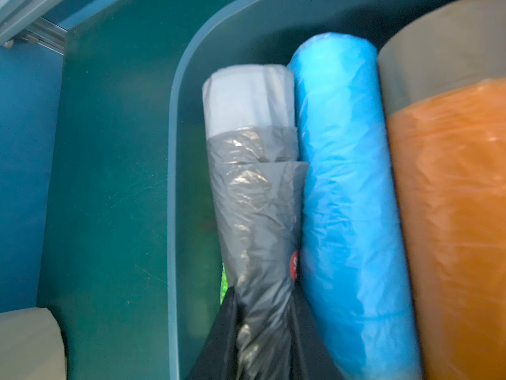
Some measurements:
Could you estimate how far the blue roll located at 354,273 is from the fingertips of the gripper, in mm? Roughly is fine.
44 mm
